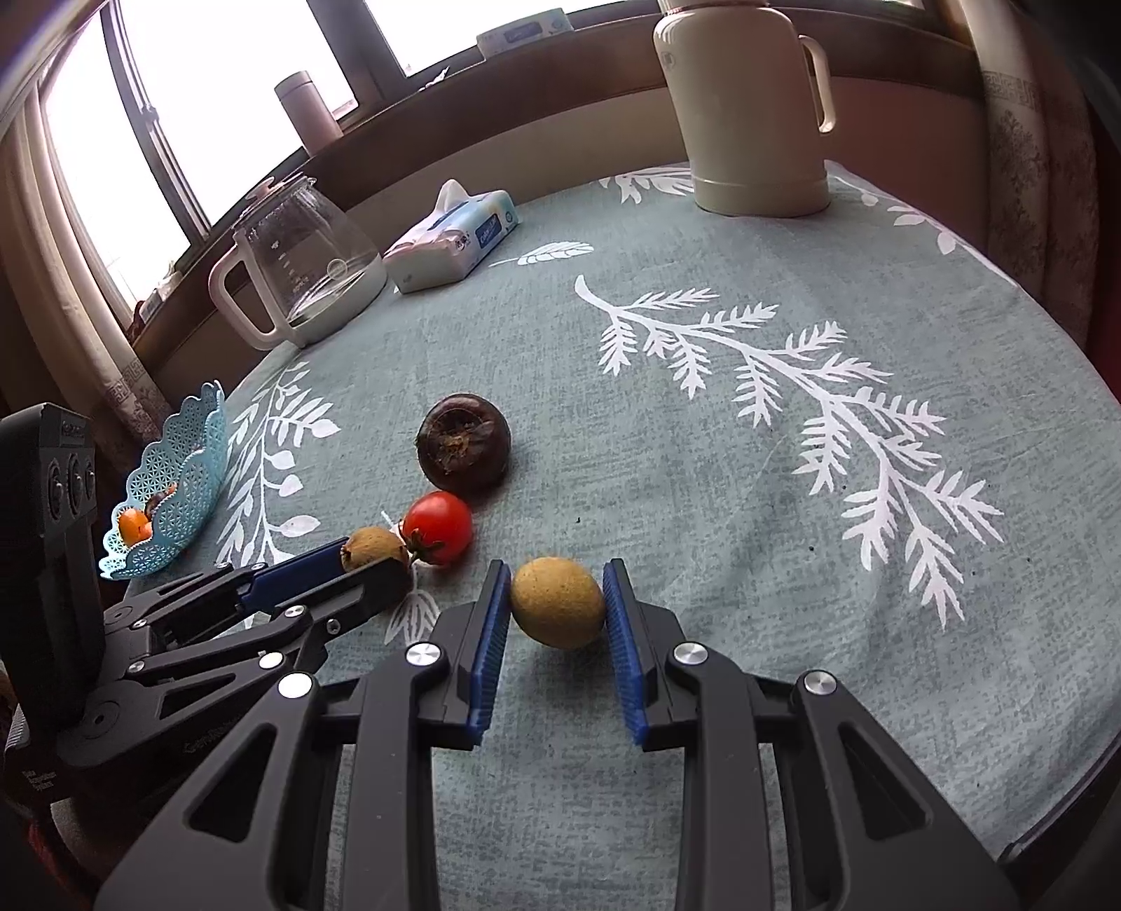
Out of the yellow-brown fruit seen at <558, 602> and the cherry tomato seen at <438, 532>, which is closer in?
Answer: the yellow-brown fruit
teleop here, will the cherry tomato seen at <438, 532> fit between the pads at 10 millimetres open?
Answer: no
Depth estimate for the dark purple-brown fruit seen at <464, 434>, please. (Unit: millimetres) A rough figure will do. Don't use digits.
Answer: one hundred seventy-six millimetres
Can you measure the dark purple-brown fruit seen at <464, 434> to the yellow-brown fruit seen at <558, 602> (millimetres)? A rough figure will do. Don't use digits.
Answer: ninety-one millimetres
